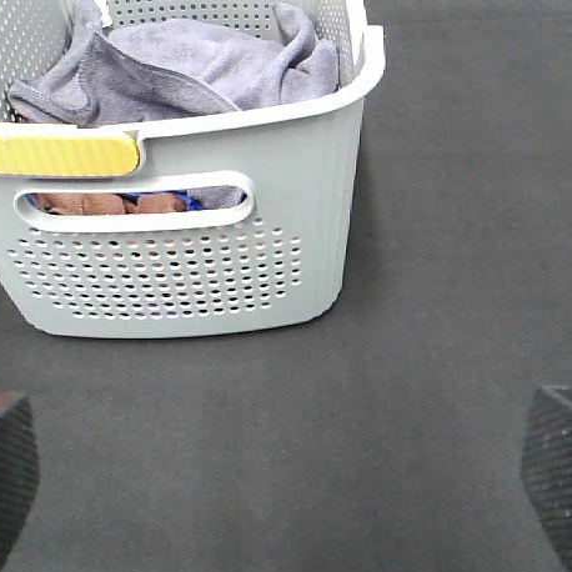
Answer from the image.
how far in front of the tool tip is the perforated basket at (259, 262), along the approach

Approx. 24.3 cm.

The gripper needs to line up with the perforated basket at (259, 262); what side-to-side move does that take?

For the perforated basket at (259, 262): 0.9 cm left.

